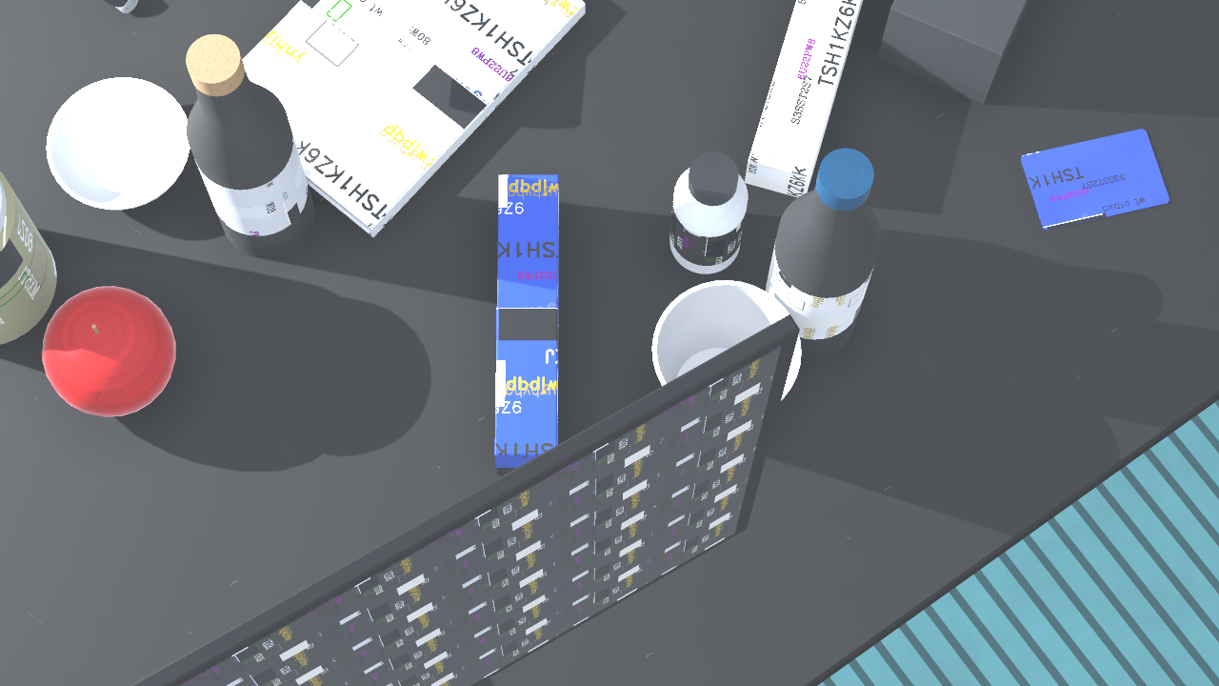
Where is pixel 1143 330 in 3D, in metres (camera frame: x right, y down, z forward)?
(0.340, -0.008, 1.466)

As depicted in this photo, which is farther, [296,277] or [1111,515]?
[1111,515]

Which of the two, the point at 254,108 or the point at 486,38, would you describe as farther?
the point at 486,38

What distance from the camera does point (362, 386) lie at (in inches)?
57.08

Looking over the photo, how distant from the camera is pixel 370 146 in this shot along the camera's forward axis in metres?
1.487

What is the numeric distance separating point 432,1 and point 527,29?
0.066m

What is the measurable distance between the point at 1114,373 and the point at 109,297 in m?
0.628

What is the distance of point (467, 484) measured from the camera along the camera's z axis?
4.691 feet

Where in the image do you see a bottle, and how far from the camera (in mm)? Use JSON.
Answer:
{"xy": [827, 253], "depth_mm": 1307}

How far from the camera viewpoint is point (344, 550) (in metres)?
1.416

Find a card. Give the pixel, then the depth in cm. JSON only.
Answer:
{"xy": [1094, 179], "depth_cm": 149.9}

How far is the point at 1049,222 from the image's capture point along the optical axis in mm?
1489

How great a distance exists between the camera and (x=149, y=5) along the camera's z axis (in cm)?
153.4

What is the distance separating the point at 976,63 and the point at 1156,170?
5.61 inches

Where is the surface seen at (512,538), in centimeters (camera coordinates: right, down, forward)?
(-4.3, 8.7, 102.6)

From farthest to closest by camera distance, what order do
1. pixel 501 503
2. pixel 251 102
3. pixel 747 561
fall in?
pixel 747 561, pixel 251 102, pixel 501 503

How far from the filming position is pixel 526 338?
4.633 ft

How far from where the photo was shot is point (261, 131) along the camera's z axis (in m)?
1.330

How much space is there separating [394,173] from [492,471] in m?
0.205
